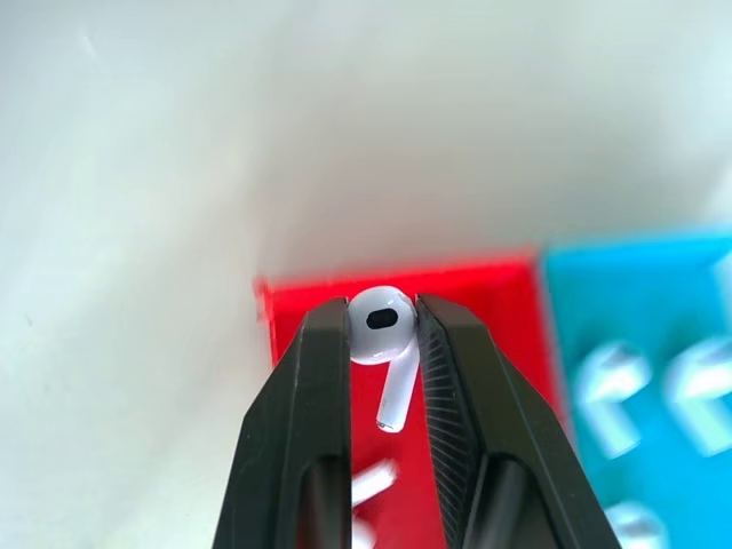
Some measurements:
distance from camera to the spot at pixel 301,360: 7 cm
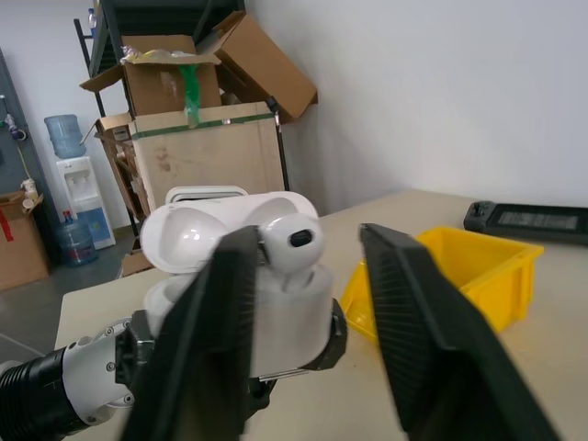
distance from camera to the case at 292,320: 11 cm
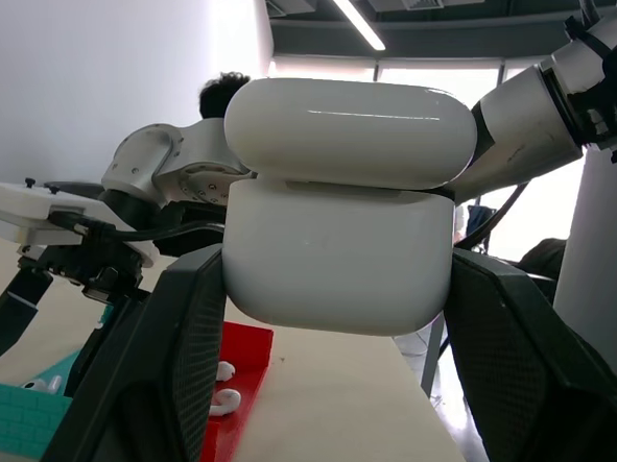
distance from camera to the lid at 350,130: 8 cm
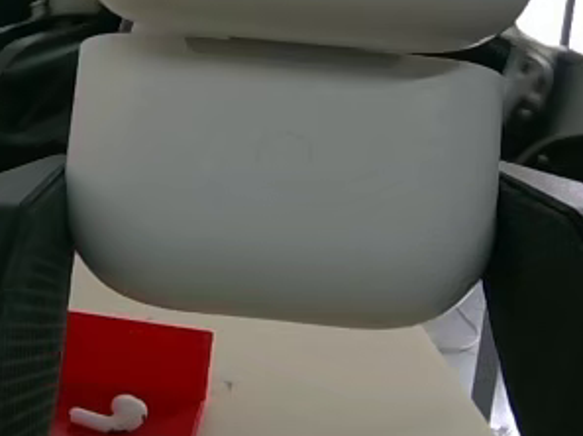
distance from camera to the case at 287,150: 9 cm
